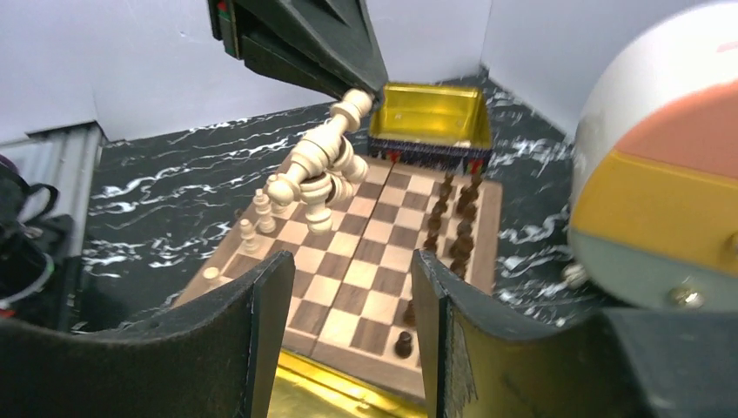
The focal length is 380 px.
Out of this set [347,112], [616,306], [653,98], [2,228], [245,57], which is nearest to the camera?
[347,112]

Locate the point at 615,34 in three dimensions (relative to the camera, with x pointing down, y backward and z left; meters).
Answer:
(-0.253, -0.530, -0.349)

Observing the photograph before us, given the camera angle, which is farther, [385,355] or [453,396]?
[385,355]

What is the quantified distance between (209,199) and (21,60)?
0.342 m

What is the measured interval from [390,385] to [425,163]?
0.987 feet

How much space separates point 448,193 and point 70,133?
611 millimetres

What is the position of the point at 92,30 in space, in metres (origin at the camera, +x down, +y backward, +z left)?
(-0.259, -0.531, 0.394)

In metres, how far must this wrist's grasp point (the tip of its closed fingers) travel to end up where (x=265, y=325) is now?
0.052

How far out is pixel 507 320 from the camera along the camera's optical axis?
7.5cm

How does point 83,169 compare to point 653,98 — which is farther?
point 83,169

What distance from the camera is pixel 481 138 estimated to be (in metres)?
0.565

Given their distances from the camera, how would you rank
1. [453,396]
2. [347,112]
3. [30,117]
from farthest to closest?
[30,117]
[347,112]
[453,396]

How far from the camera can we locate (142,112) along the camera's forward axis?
630 mm

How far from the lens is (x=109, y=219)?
1.528 feet

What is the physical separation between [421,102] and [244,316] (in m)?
0.596

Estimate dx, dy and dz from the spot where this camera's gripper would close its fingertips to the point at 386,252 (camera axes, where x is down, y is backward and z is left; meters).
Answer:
(0.024, -0.253, -0.026)

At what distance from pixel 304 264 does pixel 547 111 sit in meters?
0.522

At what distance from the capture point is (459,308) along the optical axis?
0.083m

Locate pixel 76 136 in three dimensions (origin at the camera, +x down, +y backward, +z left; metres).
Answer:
(-0.123, -0.601, 0.473)

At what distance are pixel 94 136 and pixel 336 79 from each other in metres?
0.605

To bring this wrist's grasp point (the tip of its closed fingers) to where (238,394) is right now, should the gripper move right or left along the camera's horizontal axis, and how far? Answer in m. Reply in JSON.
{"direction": "left", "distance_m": 0.021}

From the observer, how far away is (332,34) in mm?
172

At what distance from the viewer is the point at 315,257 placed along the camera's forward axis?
1.300ft

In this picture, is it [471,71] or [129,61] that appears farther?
[471,71]

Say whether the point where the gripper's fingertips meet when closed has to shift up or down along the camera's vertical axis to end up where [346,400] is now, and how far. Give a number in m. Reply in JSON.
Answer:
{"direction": "down", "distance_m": 0.127}

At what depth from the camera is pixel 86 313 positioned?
1.231ft

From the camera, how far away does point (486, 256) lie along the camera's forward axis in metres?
0.402
